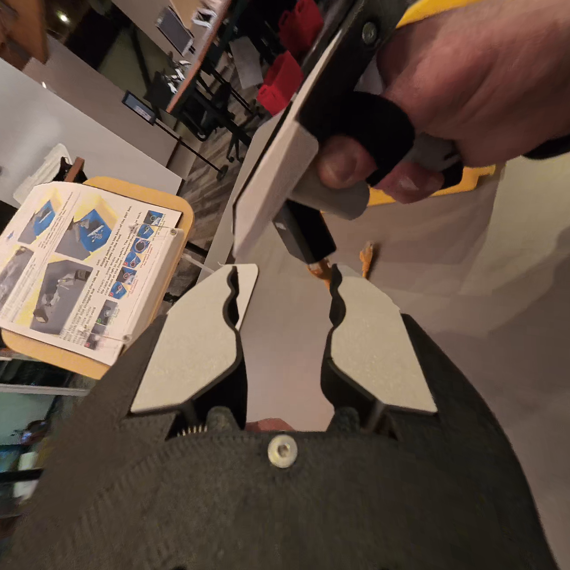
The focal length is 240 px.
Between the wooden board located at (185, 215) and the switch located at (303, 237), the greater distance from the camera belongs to the wooden board.
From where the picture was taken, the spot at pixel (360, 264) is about 338 mm away.
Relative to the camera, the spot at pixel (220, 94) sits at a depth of 2433 mm.
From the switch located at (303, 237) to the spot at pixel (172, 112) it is 2986 mm.
